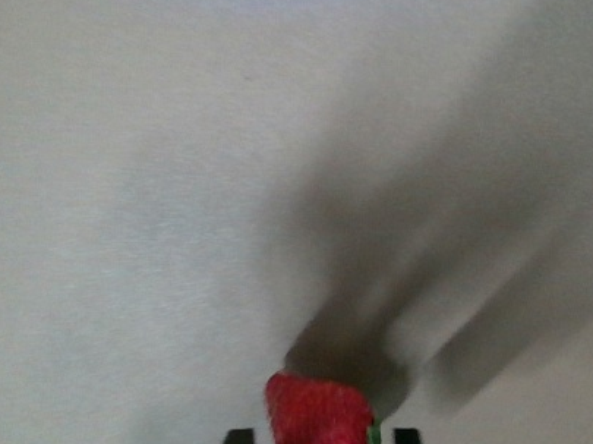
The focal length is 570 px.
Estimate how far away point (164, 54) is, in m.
0.144
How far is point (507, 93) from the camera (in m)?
0.140
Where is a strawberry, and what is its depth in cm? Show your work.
Pixel: (325, 431)
Edge pixels: (274, 440), (374, 417)
Apparent span = sqrt((374 - 274)^2 + (440 - 417)^2) = 103 px
Physical span: about 2.8 cm
Distance from the camera = focal length * physical span / apparent span = 570 * 2.8 / 103 = 15.5 cm
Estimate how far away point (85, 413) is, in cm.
19.4
